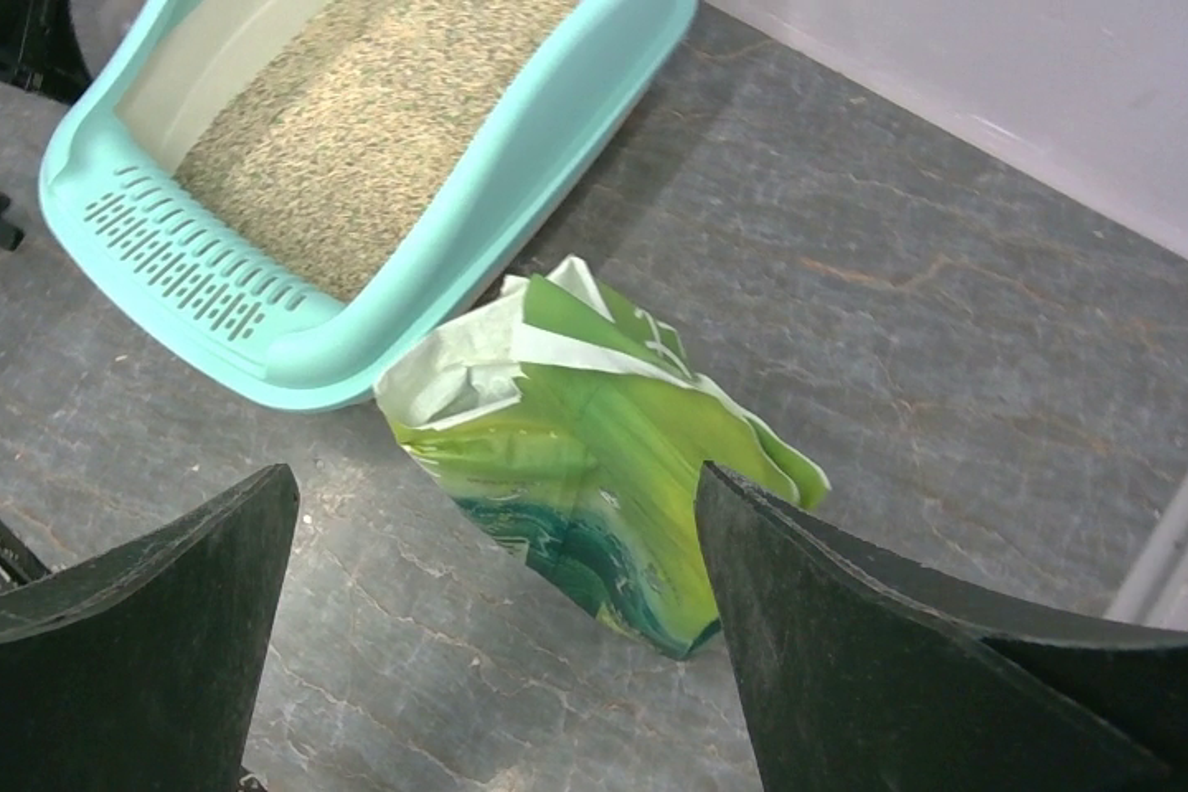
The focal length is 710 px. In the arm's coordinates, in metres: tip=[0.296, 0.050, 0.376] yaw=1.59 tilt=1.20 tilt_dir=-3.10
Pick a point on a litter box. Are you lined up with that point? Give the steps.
Litter box: pixel (509, 190)
Spot straight below the gripper: (530, 585)
Offset right in the image ~ -0.005 m
Offset up in the image ~ 0.235 m
Image right, in the arm's axes = (cos(yaw), sin(yaw)) = (cos(1.59), sin(1.59)) = (-0.019, 1.000)
Image up, in the arm's axes = (-sin(yaw), cos(yaw)) = (-1.000, -0.019)
Move = offset right * image right + offset up * image up = -0.005 * (-0.019, 1.000) + 0.235 * (-1.000, -0.019) = (-0.235, -0.009) m
New position = tip + move = (0.296, 0.050) + (-0.235, -0.009) = (0.061, 0.041) m
Length of the move = sqrt((-0.235)**2 + (-0.009)**2) = 0.235 m
Lined up (within 0.02 m)? 0.235 >= 0.02, so no
